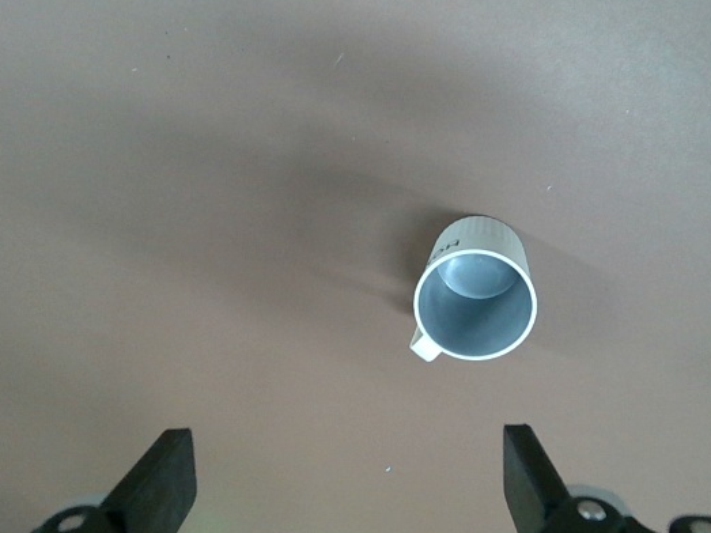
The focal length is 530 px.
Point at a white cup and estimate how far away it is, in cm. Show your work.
Pixel: (473, 305)
Edge pixels: (473, 216), (473, 359)
Apparent size = 359 - 216 = 143 px
True size: about 11.3 cm
Distance from the camera = focal length * true size / apparent size = 530 * 11.3 / 143 = 41.9 cm
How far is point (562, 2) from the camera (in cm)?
37.3
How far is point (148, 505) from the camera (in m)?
0.120
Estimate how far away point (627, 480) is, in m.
0.484
